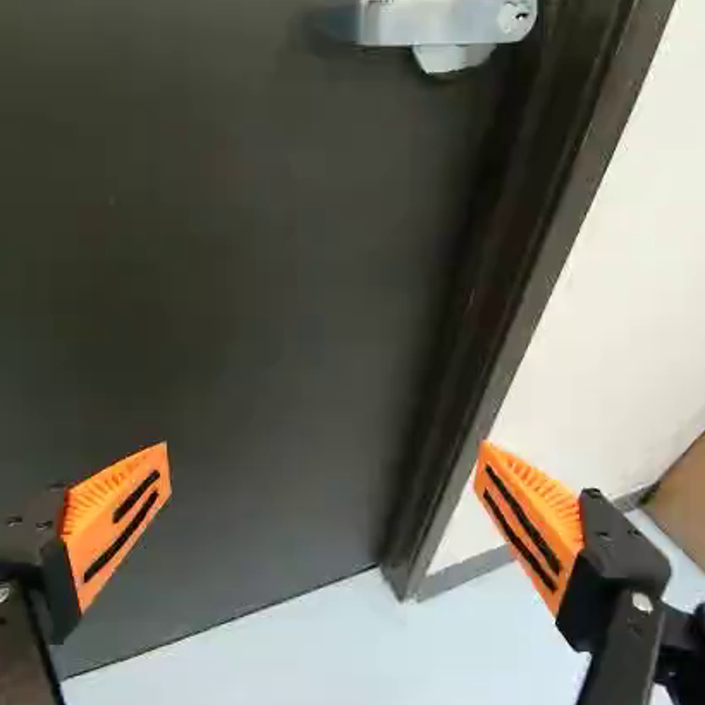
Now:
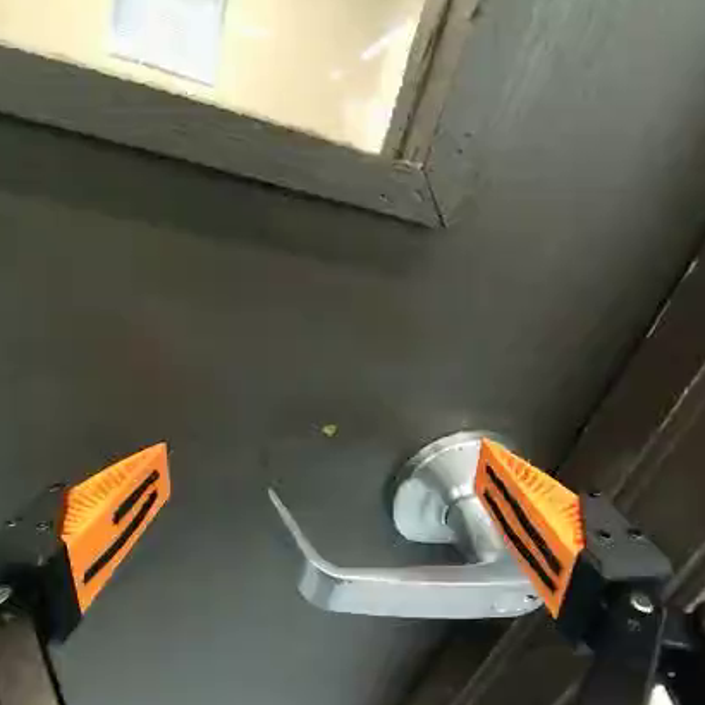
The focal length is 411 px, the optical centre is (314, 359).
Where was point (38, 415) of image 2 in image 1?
out of view
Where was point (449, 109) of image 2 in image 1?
out of view
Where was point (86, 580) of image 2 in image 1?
on the gripper
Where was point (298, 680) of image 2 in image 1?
[368, 267]
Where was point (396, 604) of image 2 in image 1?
[428, 26]
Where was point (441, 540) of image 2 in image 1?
[452, 72]
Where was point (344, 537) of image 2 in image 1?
[377, 85]
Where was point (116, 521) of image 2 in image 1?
on the gripper
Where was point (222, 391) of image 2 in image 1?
out of view
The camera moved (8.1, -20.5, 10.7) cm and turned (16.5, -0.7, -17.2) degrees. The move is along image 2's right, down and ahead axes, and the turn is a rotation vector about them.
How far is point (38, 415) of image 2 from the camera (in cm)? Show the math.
In image 1: out of view, so can't triangulate
Depth by eye ≈ 18.9 cm
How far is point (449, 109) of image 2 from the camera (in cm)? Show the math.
In image 1: out of view, so can't triangulate
Depth by eye ≈ 15.6 cm
